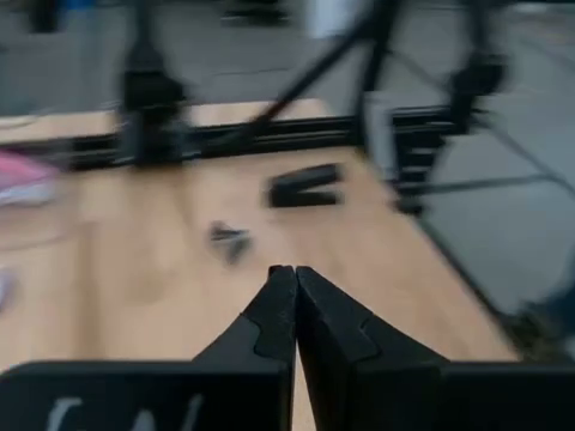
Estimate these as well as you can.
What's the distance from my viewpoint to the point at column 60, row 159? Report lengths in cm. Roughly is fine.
59
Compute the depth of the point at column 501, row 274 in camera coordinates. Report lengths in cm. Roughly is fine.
172
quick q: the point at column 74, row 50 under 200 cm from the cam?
No
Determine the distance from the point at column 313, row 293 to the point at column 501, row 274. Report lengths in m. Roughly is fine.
1.89
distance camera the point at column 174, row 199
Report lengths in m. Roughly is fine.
0.57
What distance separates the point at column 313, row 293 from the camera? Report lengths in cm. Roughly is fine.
9
